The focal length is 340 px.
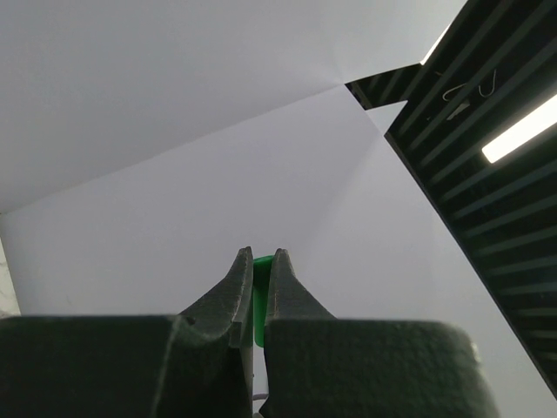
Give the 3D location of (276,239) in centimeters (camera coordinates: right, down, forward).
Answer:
(-1.2, 6.0, 79.1)

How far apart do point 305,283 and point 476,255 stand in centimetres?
193.8

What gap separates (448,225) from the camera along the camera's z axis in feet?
7.775

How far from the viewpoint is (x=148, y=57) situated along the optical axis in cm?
58.0

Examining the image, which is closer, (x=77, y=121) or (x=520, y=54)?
(x=77, y=121)

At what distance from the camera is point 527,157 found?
5.561ft

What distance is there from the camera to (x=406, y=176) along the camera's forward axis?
84.9 centimetres

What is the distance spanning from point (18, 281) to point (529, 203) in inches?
84.84

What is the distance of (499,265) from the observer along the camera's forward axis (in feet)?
6.899

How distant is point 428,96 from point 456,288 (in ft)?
5.452

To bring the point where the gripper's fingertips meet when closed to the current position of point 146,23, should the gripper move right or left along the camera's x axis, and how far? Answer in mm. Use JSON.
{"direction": "left", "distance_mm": 201}

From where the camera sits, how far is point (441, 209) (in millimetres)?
2378

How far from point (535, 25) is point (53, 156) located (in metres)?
1.821

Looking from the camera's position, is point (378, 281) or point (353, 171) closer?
point (378, 281)

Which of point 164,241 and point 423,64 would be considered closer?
point 164,241

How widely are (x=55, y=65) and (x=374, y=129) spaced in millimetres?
700

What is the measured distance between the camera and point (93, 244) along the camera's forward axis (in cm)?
78.1

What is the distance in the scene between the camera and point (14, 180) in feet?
2.331

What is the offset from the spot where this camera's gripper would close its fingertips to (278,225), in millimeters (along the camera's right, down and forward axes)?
(1, 11, 653)

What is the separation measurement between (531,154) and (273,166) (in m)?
1.517

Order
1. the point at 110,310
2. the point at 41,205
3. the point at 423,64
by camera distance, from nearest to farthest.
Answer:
the point at 110,310 < the point at 41,205 < the point at 423,64

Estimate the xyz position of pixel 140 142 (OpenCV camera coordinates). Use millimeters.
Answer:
(-324, -163, 782)

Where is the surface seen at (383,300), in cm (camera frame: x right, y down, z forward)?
(22.5, 19.1, 74.9)

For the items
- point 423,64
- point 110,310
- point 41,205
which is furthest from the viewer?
point 423,64

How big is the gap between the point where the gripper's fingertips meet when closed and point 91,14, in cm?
51.5

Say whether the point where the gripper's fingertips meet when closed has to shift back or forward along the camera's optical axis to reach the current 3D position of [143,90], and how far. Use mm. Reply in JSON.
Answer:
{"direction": "forward", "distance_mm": 494}

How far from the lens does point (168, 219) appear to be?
2.639ft
